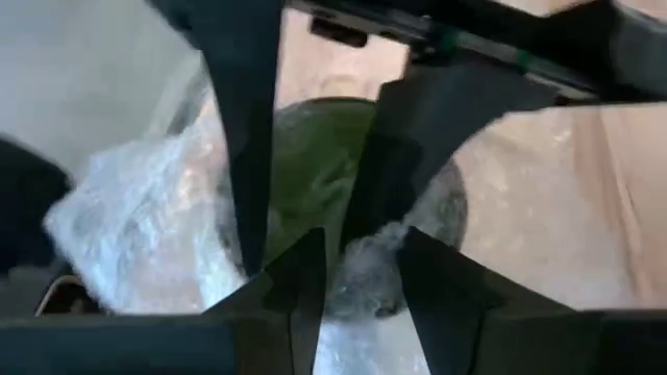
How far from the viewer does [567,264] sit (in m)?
0.207

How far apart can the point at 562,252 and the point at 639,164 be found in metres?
0.097

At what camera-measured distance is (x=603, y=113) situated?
0.851 ft

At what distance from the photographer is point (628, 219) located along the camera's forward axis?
8.63 inches

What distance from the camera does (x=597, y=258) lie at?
0.208 meters

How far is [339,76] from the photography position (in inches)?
10.92

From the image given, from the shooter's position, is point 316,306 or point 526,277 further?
point 526,277

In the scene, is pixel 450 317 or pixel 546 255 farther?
pixel 546 255

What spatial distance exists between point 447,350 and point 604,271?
7.64 inches

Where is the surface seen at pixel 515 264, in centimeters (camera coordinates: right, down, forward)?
(11.2, 4.6, 20.9)

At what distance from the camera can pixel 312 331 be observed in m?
0.078

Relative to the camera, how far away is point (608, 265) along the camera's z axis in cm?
20.6

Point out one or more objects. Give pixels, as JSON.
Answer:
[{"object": "mug", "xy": [312, 156]}]

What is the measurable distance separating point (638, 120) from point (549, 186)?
100 millimetres

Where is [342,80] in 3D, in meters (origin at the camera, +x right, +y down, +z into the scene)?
(0.006, -0.088, 0.275)

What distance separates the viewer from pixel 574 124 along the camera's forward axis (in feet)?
0.837

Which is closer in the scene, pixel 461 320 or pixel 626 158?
pixel 461 320

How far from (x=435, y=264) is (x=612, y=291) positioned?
0.190m
